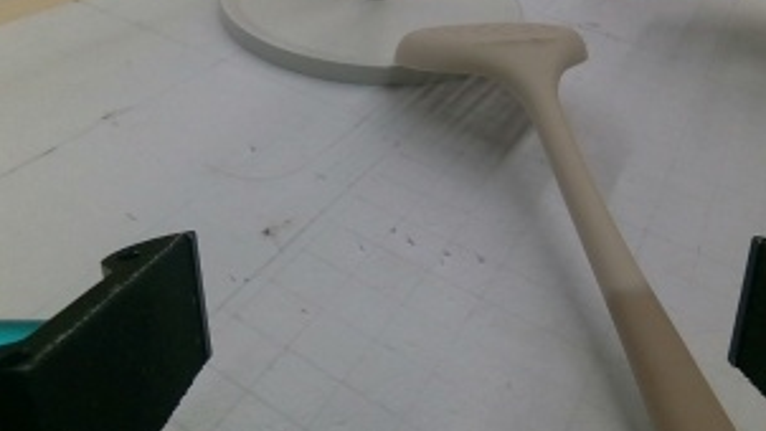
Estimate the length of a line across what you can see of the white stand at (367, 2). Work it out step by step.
Real span ≈ 20.5 cm
Opposite edges: (221, 2), (516, 2)
Span in pixels = 516 - 221 = 295 px
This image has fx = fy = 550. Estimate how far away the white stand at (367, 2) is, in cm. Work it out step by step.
Distance from the camera = focal length · real span / span in pixels = 550 · 20.5 / 295 = 38.2 cm
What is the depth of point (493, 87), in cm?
33.4
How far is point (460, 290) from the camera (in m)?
0.219
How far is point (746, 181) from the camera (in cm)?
29.0
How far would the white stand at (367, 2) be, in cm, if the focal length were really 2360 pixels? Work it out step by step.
Distance from the camera = focal length · real span / span in pixels = 2360 · 20.5 / 295 = 164.0 cm
